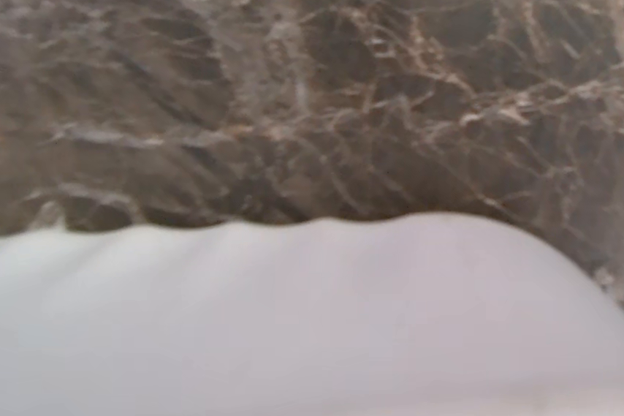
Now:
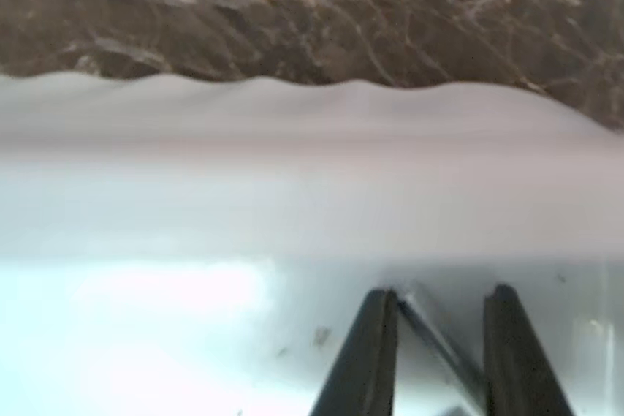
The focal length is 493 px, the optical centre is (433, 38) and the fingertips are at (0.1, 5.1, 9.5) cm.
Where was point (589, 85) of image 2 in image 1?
[541, 197]
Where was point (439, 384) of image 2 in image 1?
out of view
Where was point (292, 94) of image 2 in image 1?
[264, 242]
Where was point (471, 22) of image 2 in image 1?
[430, 146]
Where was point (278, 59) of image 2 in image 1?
[245, 193]
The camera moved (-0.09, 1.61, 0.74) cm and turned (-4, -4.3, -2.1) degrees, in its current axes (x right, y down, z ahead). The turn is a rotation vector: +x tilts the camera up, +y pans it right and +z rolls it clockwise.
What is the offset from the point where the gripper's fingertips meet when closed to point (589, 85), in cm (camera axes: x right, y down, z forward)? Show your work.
In image 1: (541, 197)
Lens distortion: small, but non-square pixels can throw off triangulation
Depth by eye: about 9.5 cm
Right of the camera = (x - centre x) * depth / focal length = (589 - 433) * 9.5 / 493 = 3.0 cm
Down from the camera = (y - centre y) * depth / focal length = (85 - 38) * 9.5 / 493 = 0.9 cm
From the fingertips = (right, down, depth) - fingertips = (3.0, 0.9, 9.5) - (0.1, 5.1, 9.5) = (2.9, -4.2, 0.0) cm
Is that point where the fingertips would close? no
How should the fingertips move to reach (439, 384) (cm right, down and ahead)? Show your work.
In image 1: out of view, so can't triangulate
Depth by eye: about 10.0 cm
Right of the camera: about 0.1 cm
Down from the camera: about 6.5 cm
From the fingertips = (right, down, depth) - fingertips = (0.1, 6.5, 10.0) - (0.1, 5.1, 9.5) = (0.0, 1.4, 0.5) cm
Is that point where the fingertips would close? maybe
